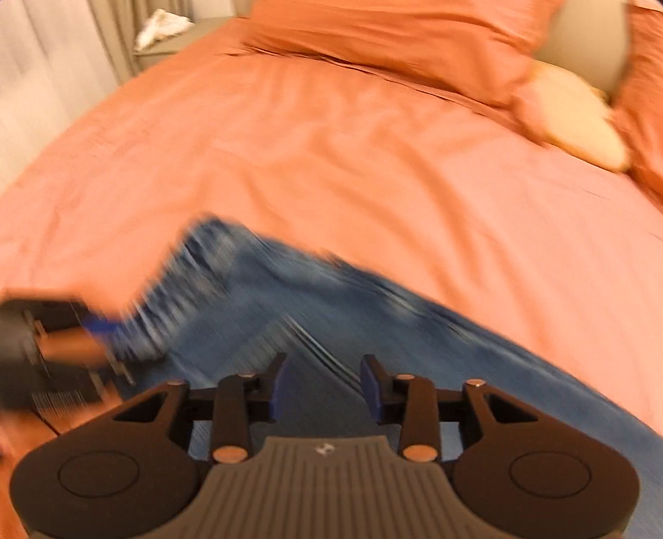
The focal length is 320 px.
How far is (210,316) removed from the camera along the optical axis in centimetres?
24.8

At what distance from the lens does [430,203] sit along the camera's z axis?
12.77 inches

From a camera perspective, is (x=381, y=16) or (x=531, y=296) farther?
(x=381, y=16)

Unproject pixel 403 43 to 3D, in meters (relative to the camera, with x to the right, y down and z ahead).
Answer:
(0.117, -0.368, 0.425)

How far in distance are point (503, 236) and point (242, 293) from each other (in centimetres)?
25.7

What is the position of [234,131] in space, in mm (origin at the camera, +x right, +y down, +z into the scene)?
(-138, -200, 421)

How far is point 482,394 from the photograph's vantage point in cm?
7.8

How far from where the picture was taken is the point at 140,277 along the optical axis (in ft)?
0.973

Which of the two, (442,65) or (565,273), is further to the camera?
(442,65)

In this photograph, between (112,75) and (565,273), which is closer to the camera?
(565,273)

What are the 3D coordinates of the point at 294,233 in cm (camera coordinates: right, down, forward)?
(-3.6, -3.6, 31.4)

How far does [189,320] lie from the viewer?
0.246 m

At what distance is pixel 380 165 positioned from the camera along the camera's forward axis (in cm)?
36.1

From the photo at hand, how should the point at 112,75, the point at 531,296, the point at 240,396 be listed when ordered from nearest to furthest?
the point at 240,396, the point at 531,296, the point at 112,75

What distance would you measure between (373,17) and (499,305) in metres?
0.490

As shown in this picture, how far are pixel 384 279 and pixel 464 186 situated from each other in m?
0.158

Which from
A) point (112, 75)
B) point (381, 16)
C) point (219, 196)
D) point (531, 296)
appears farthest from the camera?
point (112, 75)

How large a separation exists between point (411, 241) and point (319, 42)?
462mm

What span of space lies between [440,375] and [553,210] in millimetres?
256

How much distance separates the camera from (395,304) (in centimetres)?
25.7

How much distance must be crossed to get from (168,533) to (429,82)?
1.890ft

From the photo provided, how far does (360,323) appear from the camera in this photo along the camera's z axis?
248 mm

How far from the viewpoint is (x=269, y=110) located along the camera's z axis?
0.444 meters
